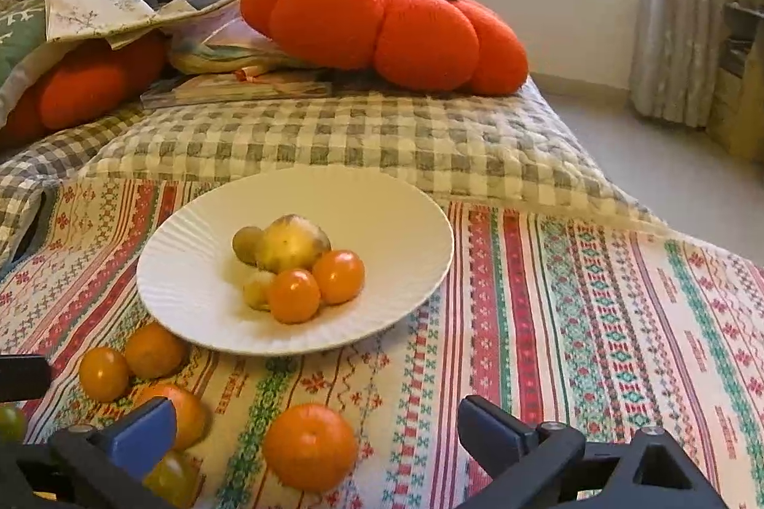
(1) What gripper opening do I need for the orange tomato-like fruit at (308, 446)? I need it in cm.
Solution: 4
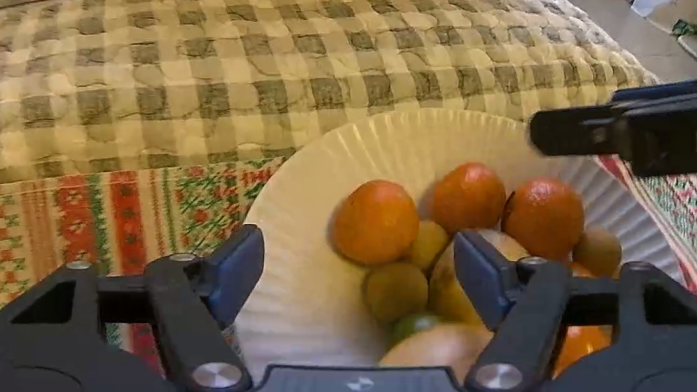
(2) What gripper opening do I need for the small orange at (374, 227)? I need it in cm.
Solution: 4
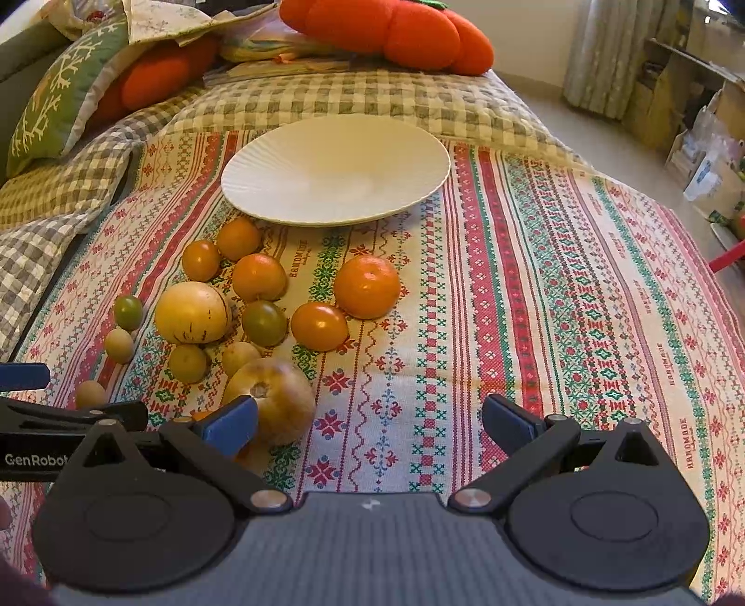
(3) What gripper opening do I need for the mandarin at (366, 285)? I need it in cm.
Solution: 4
